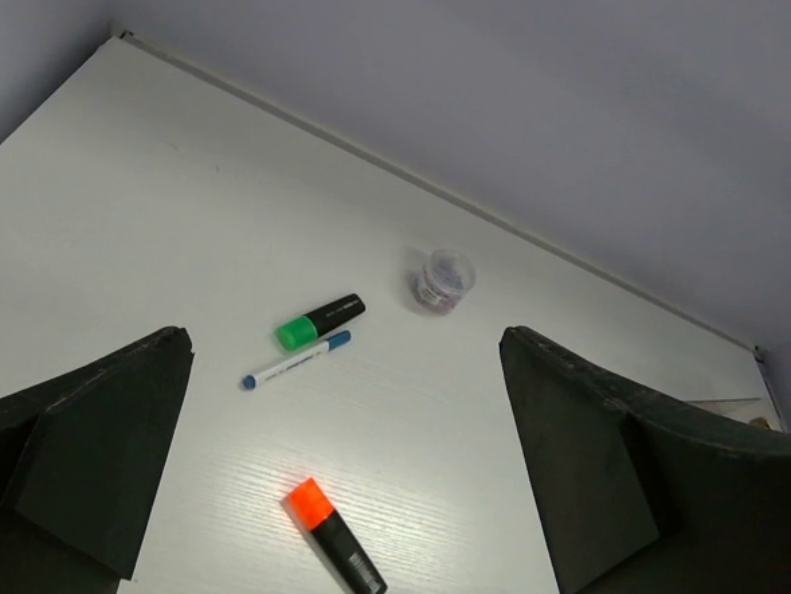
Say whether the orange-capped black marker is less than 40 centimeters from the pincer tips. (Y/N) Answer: Y
